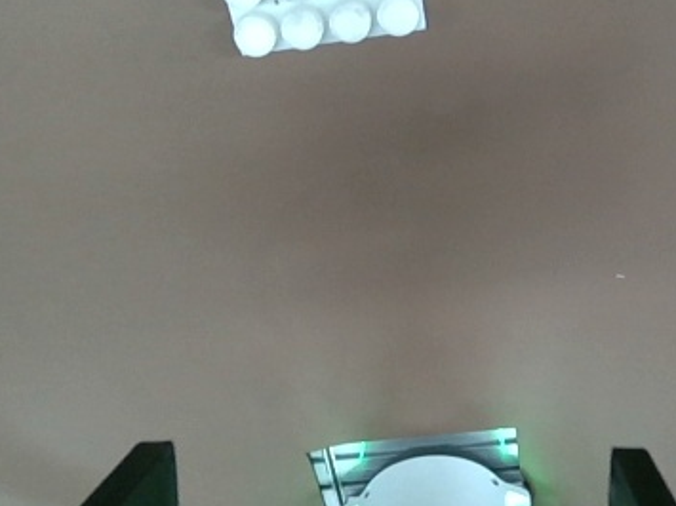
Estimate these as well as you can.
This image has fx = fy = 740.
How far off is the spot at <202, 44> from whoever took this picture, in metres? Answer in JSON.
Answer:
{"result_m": 0.511}
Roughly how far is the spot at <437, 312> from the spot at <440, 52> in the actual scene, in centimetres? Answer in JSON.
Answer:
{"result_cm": 22.7}
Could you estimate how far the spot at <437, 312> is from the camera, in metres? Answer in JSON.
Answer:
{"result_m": 0.621}
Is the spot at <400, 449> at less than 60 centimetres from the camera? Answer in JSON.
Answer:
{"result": false}
